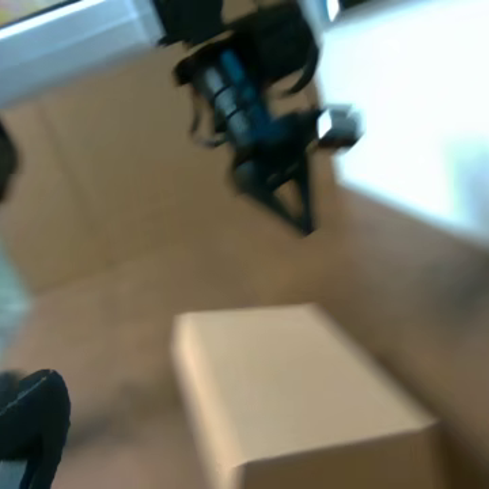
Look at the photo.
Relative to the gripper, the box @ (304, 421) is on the right.
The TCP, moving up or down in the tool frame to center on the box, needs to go 16 cm down.
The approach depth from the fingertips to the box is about 15 cm.
